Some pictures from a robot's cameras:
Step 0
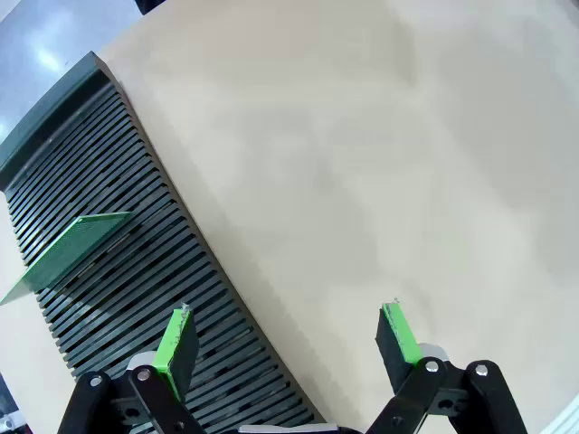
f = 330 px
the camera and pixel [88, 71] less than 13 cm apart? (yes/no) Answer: No
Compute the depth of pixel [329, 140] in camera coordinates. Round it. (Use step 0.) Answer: 25 cm
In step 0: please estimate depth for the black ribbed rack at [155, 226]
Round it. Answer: 23 cm
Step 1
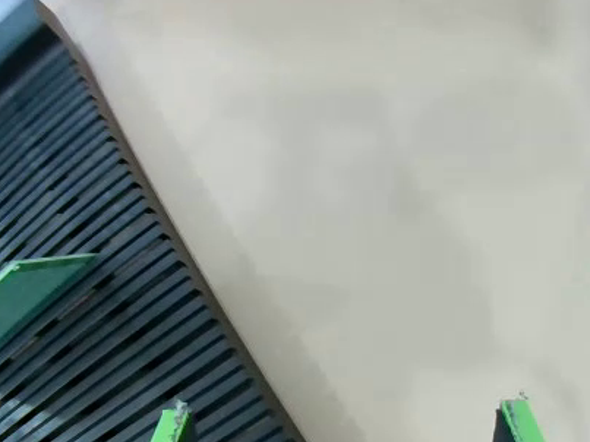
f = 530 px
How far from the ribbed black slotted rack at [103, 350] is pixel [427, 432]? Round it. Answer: 16 cm
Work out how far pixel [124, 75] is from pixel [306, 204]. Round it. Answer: 14 cm
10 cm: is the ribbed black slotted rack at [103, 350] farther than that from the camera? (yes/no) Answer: Yes
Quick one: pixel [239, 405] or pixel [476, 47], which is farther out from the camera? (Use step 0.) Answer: Pixel [476, 47]
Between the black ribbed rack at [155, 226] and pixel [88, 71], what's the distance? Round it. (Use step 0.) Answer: 16 cm
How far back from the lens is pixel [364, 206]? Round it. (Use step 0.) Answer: 24 cm
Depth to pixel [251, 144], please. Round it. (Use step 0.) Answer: 26 cm
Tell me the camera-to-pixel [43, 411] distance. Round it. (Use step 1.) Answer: 24 cm
